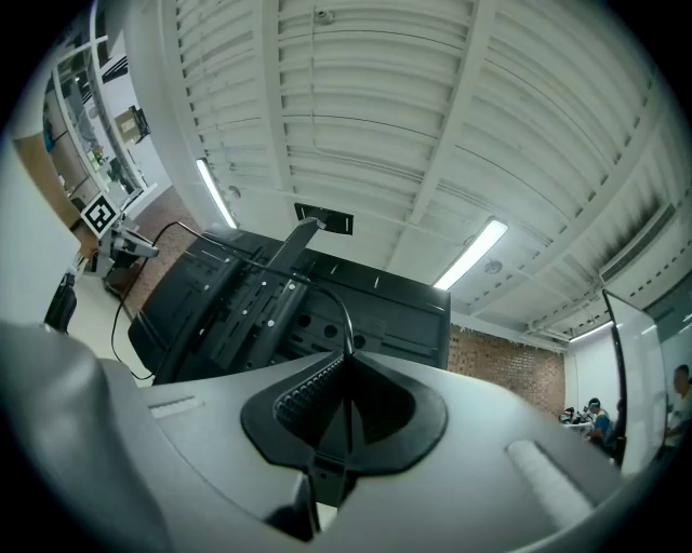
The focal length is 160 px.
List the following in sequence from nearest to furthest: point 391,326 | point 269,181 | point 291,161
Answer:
point 391,326, point 291,161, point 269,181

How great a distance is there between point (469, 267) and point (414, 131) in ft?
4.26

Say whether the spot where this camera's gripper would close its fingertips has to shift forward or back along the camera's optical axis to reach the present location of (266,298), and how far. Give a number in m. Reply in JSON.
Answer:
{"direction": "forward", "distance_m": 0.274}

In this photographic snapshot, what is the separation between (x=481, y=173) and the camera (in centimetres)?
101.7

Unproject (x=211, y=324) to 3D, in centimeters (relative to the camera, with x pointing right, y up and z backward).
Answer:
(-39.9, -15.1, -38.0)

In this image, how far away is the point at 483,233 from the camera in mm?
1043

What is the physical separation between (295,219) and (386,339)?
214.9 centimetres

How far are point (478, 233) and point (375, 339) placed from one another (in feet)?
4.29

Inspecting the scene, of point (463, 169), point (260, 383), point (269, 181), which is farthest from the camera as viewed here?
point (269, 181)

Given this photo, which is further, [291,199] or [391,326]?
[291,199]

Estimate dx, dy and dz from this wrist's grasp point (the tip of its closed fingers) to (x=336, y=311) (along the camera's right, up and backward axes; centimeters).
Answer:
(-2.1, -3.8, -27.1)

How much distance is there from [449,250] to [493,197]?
2.459ft

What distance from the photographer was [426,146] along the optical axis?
1052 mm

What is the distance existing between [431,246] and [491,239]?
74.2 cm

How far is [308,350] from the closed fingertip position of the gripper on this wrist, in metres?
0.26

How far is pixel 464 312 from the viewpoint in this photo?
243.8 centimetres

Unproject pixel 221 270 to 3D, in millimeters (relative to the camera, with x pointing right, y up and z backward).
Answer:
(-339, 6, -369)

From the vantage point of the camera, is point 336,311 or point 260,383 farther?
point 336,311

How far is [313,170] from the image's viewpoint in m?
1.56

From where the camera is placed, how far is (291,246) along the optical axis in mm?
478

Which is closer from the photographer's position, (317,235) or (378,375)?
(378,375)

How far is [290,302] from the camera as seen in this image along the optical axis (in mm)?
335

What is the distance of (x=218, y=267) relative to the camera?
1.418 feet

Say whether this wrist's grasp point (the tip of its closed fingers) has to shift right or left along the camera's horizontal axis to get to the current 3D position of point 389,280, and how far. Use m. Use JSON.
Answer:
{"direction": "right", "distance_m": 0.151}

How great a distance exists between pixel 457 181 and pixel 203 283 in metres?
1.81

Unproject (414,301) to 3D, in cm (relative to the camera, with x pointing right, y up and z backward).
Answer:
(21.5, -9.5, -50.5)

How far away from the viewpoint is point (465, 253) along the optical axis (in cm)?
126.3
